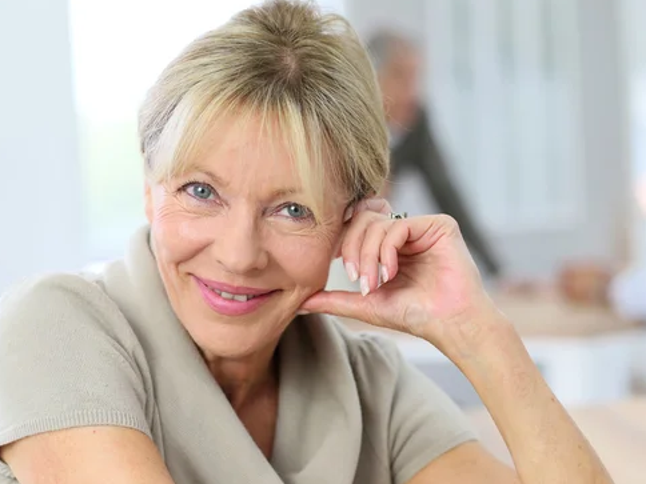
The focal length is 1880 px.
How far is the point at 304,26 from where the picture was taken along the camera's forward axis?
2.30 metres

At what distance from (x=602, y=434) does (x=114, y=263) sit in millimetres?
1130

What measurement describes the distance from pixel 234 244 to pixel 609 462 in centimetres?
97

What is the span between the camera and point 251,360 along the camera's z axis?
246 cm

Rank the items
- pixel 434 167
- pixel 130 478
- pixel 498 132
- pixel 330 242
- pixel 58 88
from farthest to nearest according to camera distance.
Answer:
pixel 498 132
pixel 434 167
pixel 58 88
pixel 330 242
pixel 130 478

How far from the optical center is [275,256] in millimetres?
2228

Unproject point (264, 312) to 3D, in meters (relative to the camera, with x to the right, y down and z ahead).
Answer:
(-0.07, 0.09, 2.30)

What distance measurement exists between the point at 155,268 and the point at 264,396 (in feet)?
1.00

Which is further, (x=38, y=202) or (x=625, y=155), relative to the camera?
(x=625, y=155)

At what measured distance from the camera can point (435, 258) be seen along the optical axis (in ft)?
8.13

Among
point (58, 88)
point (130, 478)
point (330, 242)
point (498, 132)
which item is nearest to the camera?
point (130, 478)

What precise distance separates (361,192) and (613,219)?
10.4 meters

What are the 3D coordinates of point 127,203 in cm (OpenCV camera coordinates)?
(-119, -24, 1144)

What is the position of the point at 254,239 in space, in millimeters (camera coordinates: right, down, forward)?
(-79, -3, 2155)

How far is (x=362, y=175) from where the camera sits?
7.57 feet

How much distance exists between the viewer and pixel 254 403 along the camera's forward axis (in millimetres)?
2533

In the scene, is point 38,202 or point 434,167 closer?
point 38,202

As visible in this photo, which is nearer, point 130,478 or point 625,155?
point 130,478

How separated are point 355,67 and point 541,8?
10.1m

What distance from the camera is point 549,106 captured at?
12282mm

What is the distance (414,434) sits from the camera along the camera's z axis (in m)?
2.53

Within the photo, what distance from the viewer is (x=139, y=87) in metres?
11.0

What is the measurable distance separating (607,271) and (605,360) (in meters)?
1.52
